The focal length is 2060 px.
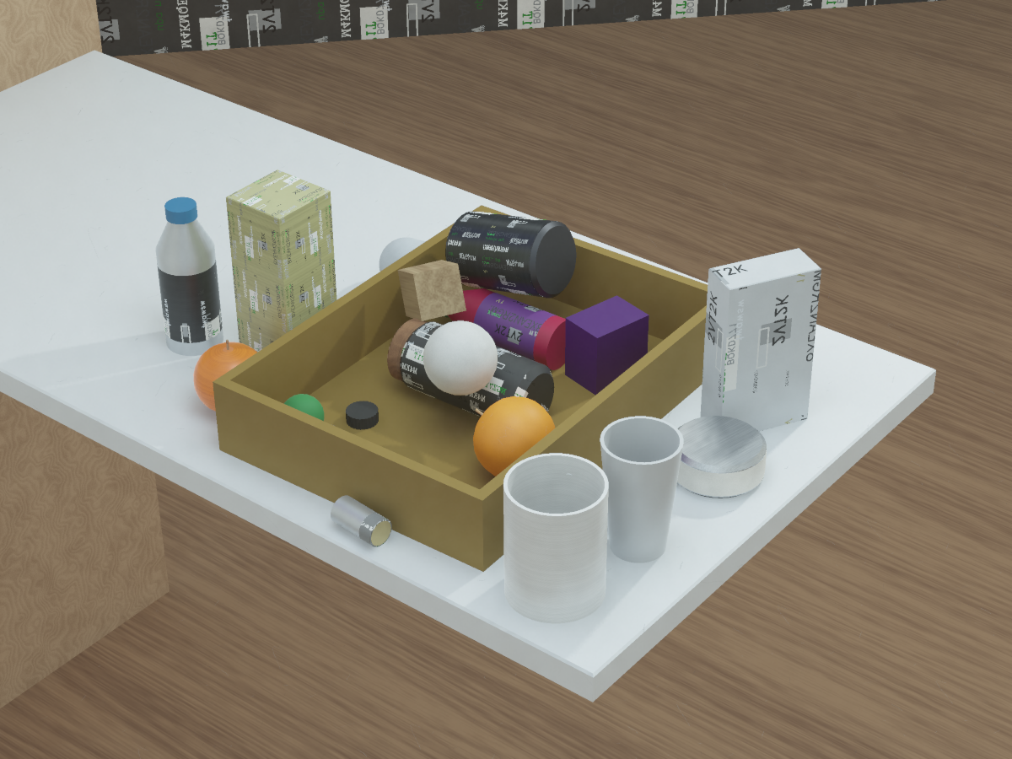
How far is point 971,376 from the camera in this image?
3570 mm

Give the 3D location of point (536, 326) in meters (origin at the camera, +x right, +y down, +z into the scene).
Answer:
(0.029, -0.050, 1.954)

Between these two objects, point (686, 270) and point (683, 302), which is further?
point (686, 270)

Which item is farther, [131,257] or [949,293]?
[949,293]

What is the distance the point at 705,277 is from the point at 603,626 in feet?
7.353

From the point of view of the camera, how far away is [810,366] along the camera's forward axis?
1.876 meters

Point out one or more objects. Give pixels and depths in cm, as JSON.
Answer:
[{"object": "battery", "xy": [361, 520], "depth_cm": 174.8}, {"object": "can", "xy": [721, 457], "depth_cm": 180.1}]

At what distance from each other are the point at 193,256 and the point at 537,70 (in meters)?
2.745

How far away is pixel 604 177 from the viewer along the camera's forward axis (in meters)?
4.184

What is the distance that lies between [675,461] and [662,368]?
0.211 meters

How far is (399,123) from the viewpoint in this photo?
439.2cm

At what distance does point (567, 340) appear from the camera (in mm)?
1943

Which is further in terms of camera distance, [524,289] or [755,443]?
[524,289]

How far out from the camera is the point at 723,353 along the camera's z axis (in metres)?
1.832

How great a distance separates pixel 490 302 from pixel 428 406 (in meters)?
0.131

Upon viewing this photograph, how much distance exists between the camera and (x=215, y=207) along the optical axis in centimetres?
225.3

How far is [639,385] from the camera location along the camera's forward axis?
1.851m

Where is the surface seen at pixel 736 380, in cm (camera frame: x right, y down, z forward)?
(20.7, 0.1, 184.9)
